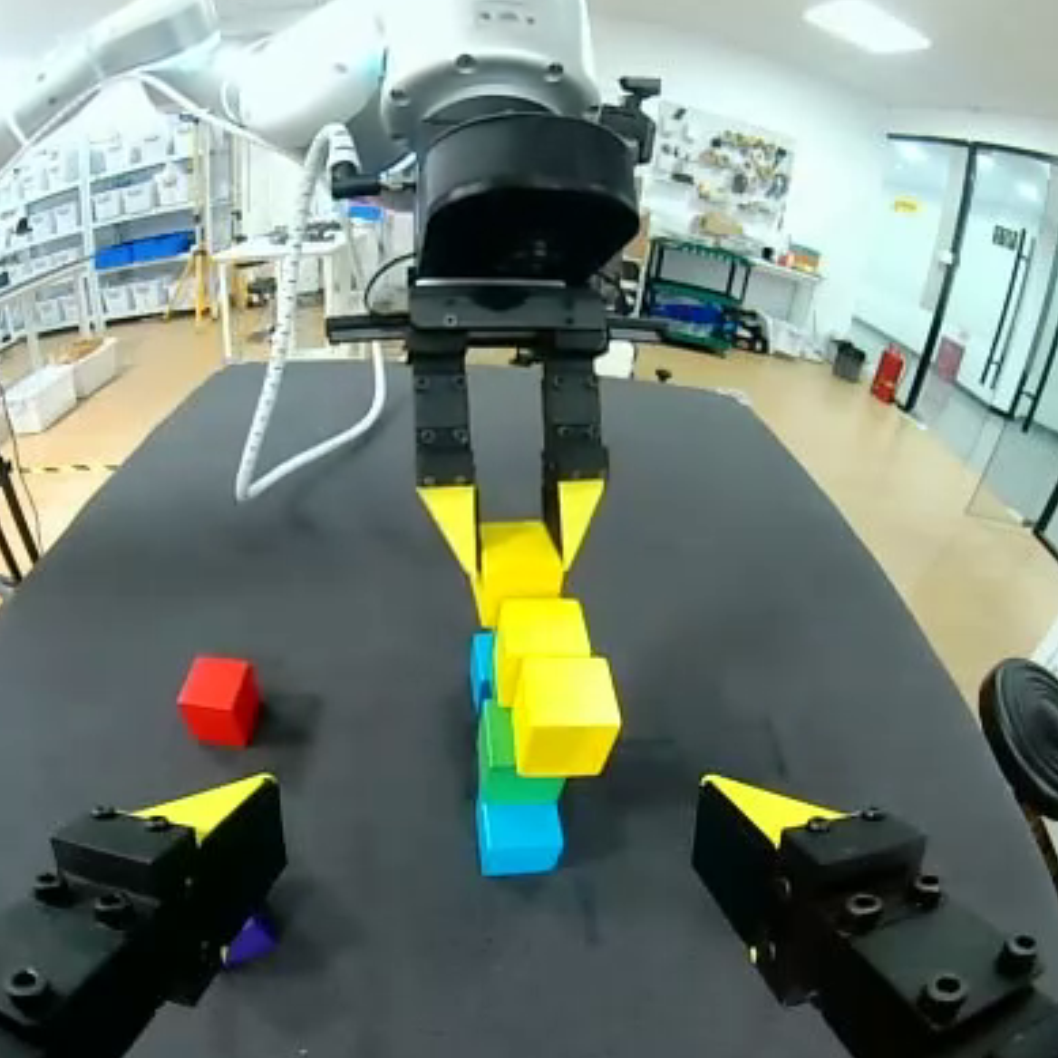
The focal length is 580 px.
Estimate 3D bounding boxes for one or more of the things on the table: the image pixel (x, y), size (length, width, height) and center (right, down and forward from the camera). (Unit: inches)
blue cube: [512, 839], [1.2, 0.8, 1.2], [-0.1, 4.9, 8.0] in
red cube: [218, 700], [1.3, 1.1, 1.2], [-5.7, 3.2, 9.3] in

